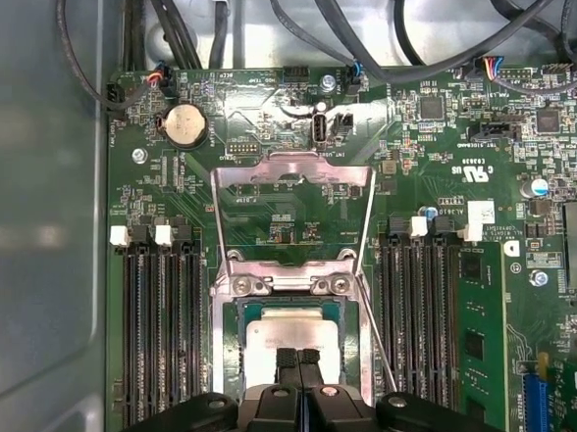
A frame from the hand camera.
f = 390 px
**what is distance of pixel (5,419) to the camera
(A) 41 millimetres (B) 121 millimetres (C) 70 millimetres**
(B)

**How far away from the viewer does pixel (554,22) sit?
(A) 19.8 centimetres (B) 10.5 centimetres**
(A)

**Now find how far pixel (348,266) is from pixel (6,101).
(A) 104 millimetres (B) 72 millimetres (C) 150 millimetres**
(C)

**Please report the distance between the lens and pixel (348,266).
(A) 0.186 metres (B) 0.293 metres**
(A)

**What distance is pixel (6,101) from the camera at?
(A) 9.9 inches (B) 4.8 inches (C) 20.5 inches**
(B)

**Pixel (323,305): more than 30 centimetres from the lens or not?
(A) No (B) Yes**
(A)

